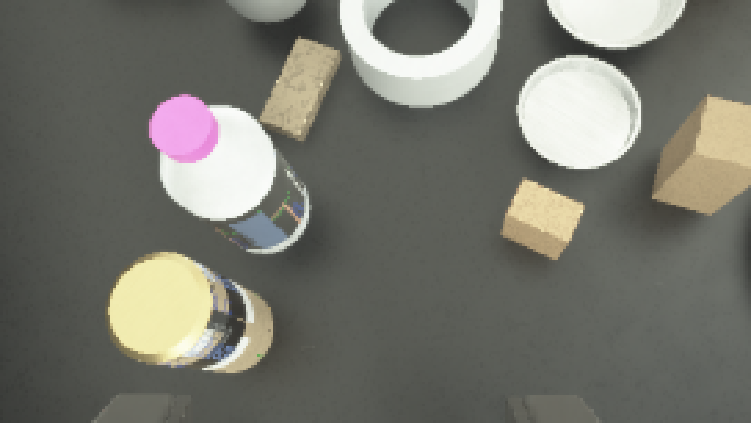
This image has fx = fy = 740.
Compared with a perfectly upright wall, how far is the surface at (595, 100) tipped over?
Approx. 90°.
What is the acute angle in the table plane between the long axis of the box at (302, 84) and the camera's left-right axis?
Approx. 68°.
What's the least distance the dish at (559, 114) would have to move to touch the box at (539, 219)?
Approx. 3.0 centimeters.
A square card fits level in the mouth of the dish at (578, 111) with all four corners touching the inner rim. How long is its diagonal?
Approx. 7.4 centimeters.
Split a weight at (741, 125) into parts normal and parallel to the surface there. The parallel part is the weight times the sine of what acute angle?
Approx. 0°.
